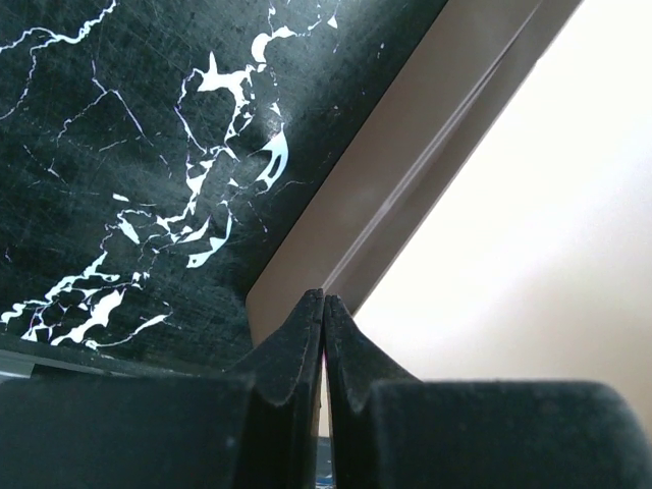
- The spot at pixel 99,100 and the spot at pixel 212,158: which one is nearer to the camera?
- The spot at pixel 99,100
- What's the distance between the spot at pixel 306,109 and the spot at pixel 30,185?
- 111 millimeters
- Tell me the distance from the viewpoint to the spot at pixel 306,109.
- 180 millimeters
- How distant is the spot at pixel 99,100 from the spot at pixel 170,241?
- 66 millimeters
